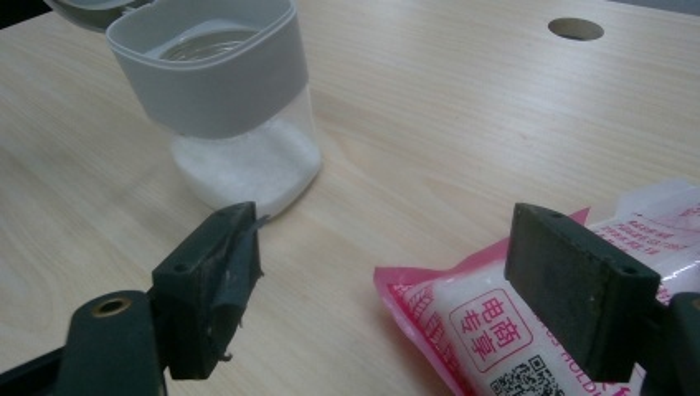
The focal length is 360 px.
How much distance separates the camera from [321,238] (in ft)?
0.682

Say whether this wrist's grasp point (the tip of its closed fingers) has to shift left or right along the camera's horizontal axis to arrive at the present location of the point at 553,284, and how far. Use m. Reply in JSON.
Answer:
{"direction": "right", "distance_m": 0.037}

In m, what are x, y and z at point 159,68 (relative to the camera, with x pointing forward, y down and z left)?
(0.143, -0.052, 0.076)

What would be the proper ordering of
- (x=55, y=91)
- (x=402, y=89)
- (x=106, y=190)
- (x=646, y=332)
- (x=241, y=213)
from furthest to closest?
1. (x=55, y=91)
2. (x=402, y=89)
3. (x=106, y=190)
4. (x=241, y=213)
5. (x=646, y=332)

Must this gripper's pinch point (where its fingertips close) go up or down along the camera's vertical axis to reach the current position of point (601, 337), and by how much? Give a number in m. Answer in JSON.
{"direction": "down", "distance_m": 0.020}

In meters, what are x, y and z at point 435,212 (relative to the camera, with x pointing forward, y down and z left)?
(0.215, 0.008, -0.051)

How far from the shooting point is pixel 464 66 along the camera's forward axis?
1.051 feet

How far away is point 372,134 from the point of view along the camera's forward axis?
0.266 metres

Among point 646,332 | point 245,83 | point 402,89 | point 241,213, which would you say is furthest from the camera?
point 402,89

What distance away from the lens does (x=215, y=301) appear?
73 millimetres

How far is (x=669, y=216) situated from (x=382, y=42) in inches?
11.53

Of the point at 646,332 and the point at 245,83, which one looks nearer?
the point at 646,332

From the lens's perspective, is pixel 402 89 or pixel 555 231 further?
pixel 402 89

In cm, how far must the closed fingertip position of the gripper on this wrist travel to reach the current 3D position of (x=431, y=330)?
6.7

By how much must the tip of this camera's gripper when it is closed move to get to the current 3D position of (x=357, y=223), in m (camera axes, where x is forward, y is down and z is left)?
(0.101, 0.009, 0.004)

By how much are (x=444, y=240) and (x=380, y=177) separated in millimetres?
61

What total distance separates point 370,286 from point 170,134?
0.129m

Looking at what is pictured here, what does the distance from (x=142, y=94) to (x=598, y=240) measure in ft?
0.595

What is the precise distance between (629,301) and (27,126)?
407mm

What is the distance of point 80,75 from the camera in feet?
1.157

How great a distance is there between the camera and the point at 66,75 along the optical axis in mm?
354

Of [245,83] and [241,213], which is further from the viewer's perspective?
[245,83]

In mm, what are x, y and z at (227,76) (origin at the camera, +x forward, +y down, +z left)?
(145, -49, 49)

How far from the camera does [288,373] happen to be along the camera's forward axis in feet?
0.528

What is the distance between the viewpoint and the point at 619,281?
0.063m

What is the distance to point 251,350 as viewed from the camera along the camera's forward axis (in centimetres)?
16.8

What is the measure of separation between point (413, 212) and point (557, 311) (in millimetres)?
138
